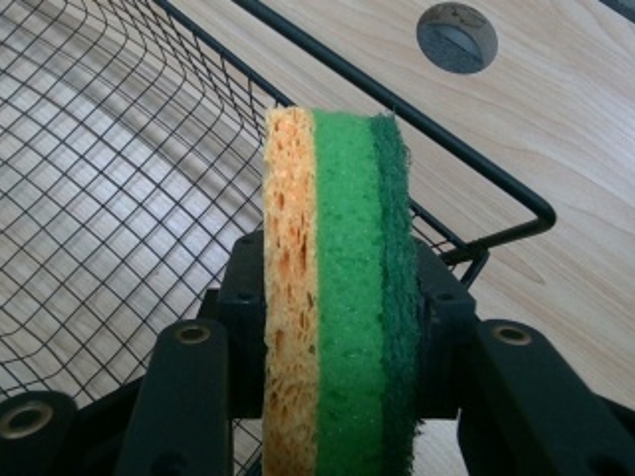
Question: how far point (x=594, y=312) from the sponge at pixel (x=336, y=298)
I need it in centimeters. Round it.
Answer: About 21 cm.

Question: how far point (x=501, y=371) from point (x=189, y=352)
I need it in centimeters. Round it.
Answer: About 5 cm.

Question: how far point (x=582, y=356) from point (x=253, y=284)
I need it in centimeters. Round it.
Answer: About 21 cm.

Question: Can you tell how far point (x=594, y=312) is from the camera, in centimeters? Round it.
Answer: About 23 cm.

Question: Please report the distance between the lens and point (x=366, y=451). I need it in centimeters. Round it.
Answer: About 7 cm.

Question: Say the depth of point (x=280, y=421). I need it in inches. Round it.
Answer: About 3 in.

